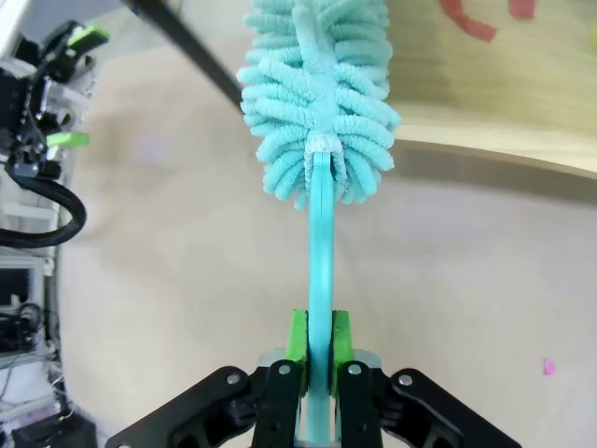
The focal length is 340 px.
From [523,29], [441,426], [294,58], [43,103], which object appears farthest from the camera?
[43,103]

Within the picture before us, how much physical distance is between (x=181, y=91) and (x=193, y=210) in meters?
0.17

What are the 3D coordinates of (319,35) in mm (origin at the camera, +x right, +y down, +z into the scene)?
(9, -79, 120)

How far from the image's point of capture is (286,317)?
364mm

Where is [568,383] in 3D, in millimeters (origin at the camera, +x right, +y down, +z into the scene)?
(325, 182, 276)

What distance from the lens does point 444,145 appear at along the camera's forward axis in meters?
0.18

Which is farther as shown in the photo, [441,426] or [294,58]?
[294,58]

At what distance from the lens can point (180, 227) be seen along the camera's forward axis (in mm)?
402

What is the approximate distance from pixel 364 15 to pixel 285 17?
0.03 metres

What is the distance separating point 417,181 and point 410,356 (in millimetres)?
186

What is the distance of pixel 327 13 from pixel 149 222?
0.37m

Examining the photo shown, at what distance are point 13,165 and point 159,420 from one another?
0.31m

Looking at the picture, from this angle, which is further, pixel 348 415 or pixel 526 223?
pixel 526 223

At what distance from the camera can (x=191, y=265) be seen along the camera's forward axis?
395 millimetres

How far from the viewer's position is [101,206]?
1.440 feet

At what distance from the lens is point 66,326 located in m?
0.45

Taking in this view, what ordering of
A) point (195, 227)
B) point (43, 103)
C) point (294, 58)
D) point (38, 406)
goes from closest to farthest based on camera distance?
point (294, 58) → point (43, 103) → point (195, 227) → point (38, 406)

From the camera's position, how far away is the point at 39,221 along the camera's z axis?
5.301 feet

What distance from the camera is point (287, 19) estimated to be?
0.414 feet

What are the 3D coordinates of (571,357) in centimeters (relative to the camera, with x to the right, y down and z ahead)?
(32.2, 14.9, 27.9)

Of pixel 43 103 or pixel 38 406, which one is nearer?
pixel 43 103

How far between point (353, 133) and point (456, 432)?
0.11m

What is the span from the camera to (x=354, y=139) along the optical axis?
0.13 m
